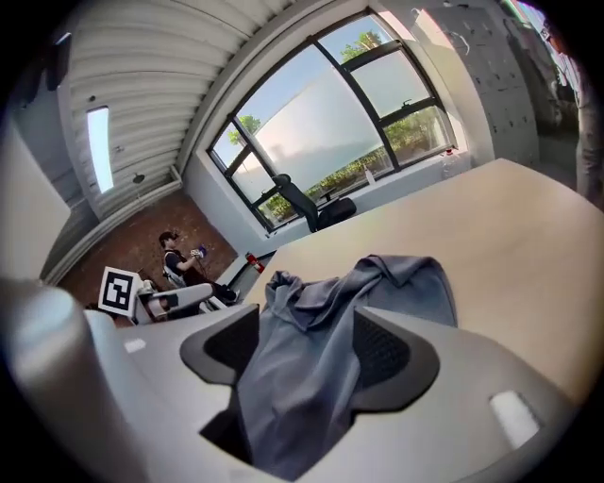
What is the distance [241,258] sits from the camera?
10.975 ft

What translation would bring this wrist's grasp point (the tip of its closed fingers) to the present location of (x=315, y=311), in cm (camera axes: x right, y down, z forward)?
(2.4, 9.4, 15.2)

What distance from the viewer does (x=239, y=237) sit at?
2964 millimetres

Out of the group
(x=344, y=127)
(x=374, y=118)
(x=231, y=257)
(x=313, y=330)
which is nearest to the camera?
(x=313, y=330)

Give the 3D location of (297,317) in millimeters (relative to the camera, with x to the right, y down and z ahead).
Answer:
(-18, 159, 258)

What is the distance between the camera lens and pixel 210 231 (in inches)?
116.26

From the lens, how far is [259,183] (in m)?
2.411

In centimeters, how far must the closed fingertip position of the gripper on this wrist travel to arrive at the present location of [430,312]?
18.8

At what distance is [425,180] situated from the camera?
4.252 feet

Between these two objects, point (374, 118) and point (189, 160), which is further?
point (189, 160)

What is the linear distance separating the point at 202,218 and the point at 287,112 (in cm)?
282.5

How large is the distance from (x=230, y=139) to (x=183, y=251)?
235.4 centimetres

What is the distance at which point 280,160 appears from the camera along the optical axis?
81.63 inches

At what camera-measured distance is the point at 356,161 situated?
1.786 m

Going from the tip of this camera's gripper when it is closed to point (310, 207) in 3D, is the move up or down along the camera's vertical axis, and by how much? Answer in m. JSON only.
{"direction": "up", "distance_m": 0.402}

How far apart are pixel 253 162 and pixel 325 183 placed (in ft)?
4.214

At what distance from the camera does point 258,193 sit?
254.9 centimetres

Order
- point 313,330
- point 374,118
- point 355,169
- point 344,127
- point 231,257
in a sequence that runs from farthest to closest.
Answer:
point 231,257
point 355,169
point 344,127
point 374,118
point 313,330

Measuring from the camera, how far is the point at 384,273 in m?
0.224

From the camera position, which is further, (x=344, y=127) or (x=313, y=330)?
(x=344, y=127)

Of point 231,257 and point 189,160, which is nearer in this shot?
point 189,160

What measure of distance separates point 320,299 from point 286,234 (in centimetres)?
226.4

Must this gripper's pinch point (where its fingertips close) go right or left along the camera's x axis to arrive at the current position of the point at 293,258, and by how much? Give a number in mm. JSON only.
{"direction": "left", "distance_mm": 41}

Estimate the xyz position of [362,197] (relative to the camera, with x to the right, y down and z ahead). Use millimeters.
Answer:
(709, -499, 1690)

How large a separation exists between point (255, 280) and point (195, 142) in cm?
275.7

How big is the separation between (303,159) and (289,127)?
1.704 ft

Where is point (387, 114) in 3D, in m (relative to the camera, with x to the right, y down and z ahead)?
(0.989, -1.505, 1.272)
